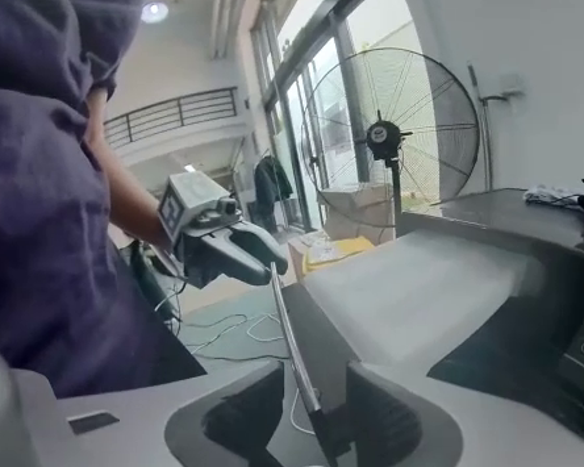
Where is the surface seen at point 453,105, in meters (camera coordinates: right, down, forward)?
(0.685, -0.600, 0.658)

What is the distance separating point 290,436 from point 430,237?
97.1cm

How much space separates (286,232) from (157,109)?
4390 millimetres

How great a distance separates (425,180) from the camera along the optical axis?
36.08 inches

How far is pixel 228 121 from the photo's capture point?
4.68 m

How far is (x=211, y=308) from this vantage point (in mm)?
1893

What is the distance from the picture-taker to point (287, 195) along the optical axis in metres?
3.64

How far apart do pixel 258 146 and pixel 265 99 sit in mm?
964

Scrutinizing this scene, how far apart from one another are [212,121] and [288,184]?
2.84 metres

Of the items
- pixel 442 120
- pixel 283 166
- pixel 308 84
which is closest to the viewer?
pixel 442 120

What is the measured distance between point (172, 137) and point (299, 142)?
333.9cm

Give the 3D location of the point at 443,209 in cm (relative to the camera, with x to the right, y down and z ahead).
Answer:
(24.0, -4.5, 26.8)

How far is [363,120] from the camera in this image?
169.6cm

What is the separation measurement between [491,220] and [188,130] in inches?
223.28

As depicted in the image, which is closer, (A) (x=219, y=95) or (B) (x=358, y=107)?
(B) (x=358, y=107)

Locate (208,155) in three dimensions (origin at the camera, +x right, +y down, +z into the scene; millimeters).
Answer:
(-2195, -2064, 5048)

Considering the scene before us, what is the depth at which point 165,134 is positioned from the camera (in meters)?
4.31

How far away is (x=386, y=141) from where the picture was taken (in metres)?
0.77

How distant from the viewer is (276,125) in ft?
12.47

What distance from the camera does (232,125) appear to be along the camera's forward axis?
472.5cm

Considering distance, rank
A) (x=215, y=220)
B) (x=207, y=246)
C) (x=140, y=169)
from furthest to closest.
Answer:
(x=140, y=169) > (x=215, y=220) > (x=207, y=246)

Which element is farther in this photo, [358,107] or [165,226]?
[358,107]

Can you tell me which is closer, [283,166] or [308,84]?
[308,84]
